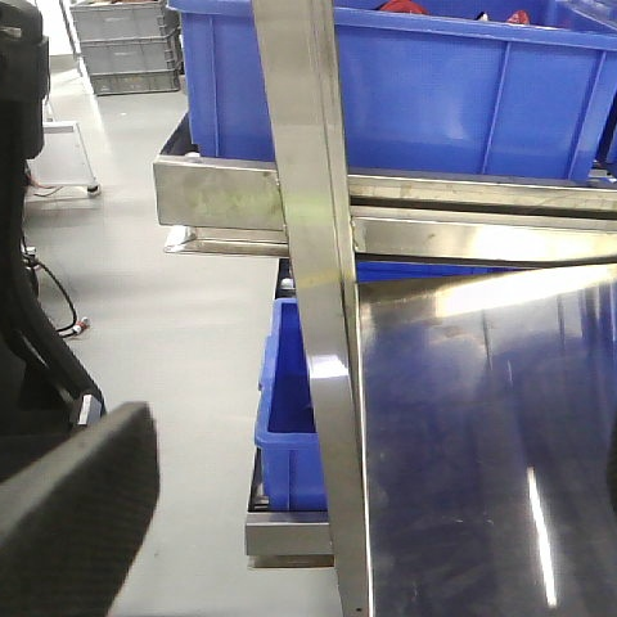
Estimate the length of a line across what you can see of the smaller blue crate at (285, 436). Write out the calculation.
Physical span ~ 29.4 cm
Edge pixels: (270, 334), (297, 509)
Span in pixels = sqrt((297 - 270)**2 + (509 - 334)**2) = 177 px
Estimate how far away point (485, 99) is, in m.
0.66
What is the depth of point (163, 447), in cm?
153.3
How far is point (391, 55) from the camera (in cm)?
63.1
